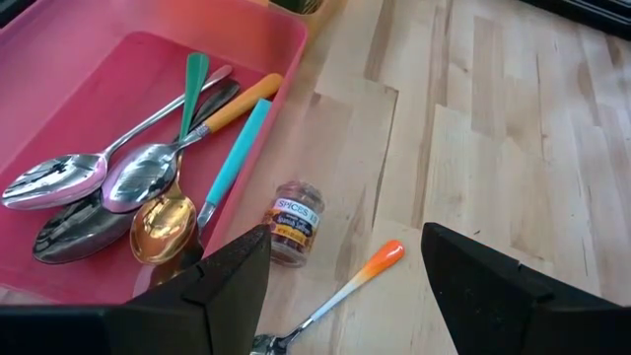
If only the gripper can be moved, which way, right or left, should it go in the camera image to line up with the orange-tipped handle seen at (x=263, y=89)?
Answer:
Left
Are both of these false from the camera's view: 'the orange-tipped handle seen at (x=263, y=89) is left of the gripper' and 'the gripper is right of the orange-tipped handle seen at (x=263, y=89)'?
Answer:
No
